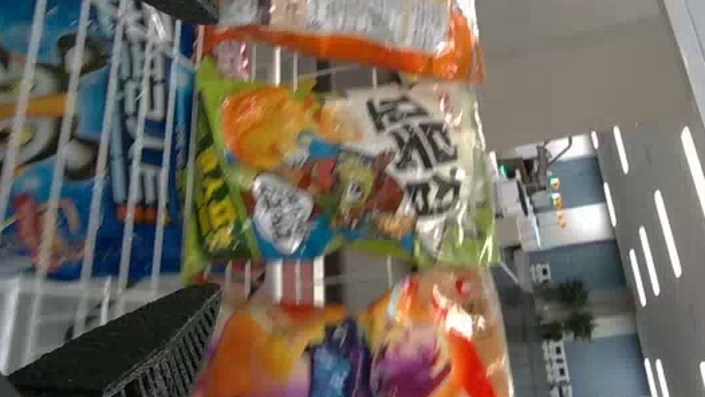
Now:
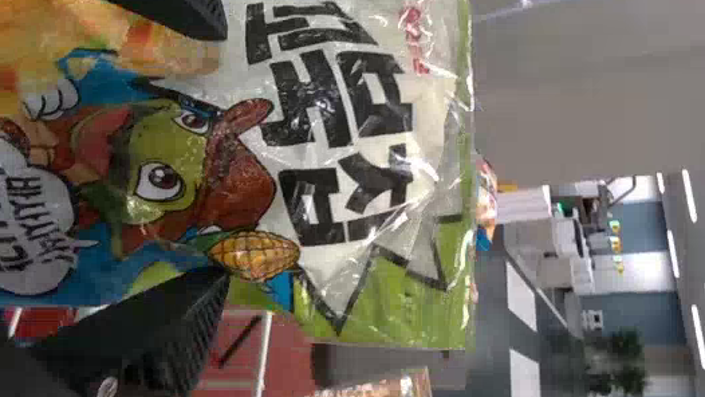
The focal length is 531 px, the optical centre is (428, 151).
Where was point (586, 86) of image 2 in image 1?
[523, 65]
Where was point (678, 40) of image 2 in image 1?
[597, 21]
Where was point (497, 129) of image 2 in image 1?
hidden
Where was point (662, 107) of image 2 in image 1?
[588, 78]
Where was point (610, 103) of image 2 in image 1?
[544, 78]
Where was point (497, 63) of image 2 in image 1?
hidden
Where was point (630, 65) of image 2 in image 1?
[558, 44]
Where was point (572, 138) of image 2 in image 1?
[514, 110]
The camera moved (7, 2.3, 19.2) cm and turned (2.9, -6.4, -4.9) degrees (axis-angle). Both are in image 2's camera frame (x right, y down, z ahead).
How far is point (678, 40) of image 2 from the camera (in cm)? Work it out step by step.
Same point in image 1: (597, 21)
Lens distortion: small
Without the rotation = (597, 21) rotated by (-2.9, 6.4, 4.9) degrees = (673, 62)
Shift in y = 62 - 40 = 22 px
Pixels from centre = 62 - 151 = -89 px
Depth = (focal length × move down - pixels from centre × move ahead) / shift = (531 × 2.3 - (-89) × 19.2) / 22 = (1221.3 - (-1708.8)) / 22 = 2930.1 / 22 = 133.2 cm
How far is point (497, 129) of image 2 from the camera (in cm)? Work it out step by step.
Same point in image 1: hidden, so can't triangulate
Estimated depth ≈ 169.7 cm
